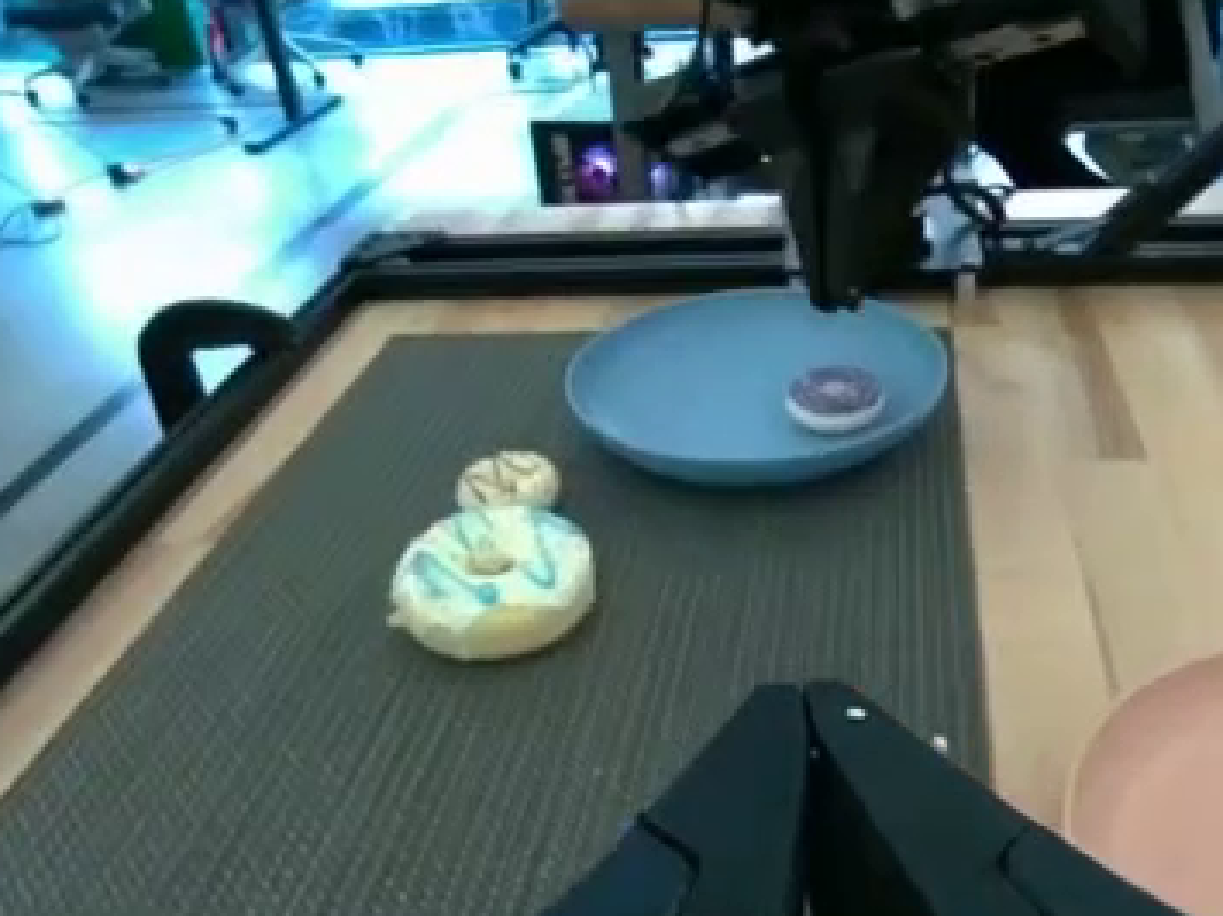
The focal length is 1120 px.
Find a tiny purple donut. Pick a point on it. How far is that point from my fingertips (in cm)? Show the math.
Where the fingertips would meet: pixel (811, 741), depth ~ 11.0 cm
Tiny purple donut: pixel (828, 397), depth ~ 59.5 cm
Ahead = object depth - fingertip depth = 59.5 - 11.0 = 48.5 cm
Right of the fingertips ~ 5.4 cm
Down from the fingertips ~ -9.8 cm
Straight-line distance = sqrt(ahead**2 + right**2 + down**2) = sqrt(48.5**2 + 5.4**2 + (-9.8)**2) = 49.8 cm
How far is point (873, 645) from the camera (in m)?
0.446
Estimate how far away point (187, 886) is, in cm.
36.7
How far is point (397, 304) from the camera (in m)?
0.793
